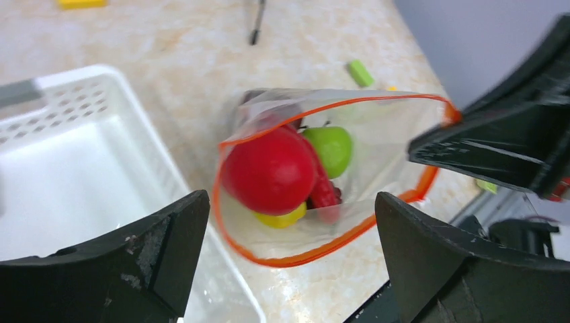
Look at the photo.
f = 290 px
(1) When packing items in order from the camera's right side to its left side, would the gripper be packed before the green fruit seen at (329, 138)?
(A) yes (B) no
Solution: B
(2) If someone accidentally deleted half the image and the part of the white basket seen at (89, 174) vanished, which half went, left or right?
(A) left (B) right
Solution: A
